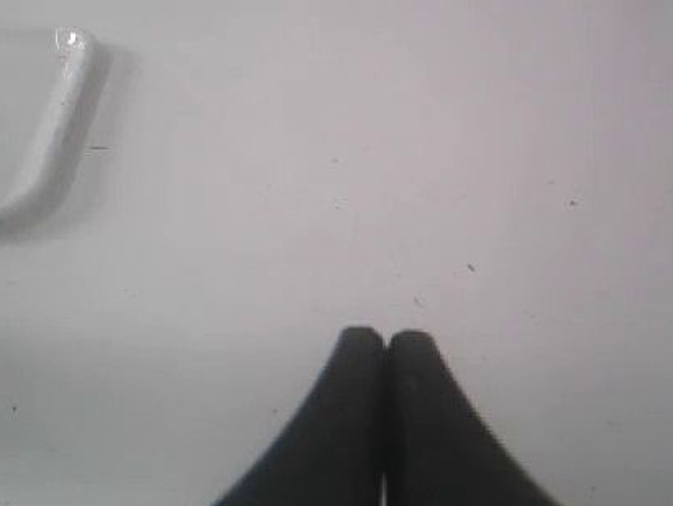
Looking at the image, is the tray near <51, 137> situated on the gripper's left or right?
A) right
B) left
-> B)
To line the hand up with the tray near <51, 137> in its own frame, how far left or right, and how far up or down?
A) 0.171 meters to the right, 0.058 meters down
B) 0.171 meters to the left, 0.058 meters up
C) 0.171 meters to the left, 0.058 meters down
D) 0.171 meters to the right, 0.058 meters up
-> C)
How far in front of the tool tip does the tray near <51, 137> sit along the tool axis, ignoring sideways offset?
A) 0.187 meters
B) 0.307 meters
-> B)
